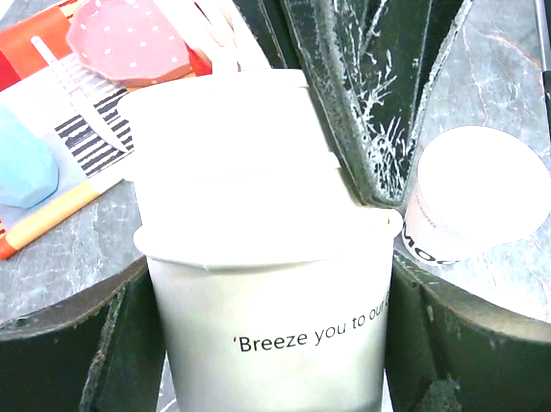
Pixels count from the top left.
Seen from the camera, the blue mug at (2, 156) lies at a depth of 318 millimeters.
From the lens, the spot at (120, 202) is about 390 millimeters away.
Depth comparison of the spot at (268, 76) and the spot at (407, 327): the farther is the spot at (407, 327).
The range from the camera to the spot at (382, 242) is 96 millimeters.
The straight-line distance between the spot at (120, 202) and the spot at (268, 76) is 350 millimeters.
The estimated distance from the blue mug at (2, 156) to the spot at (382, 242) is 344 millimeters.
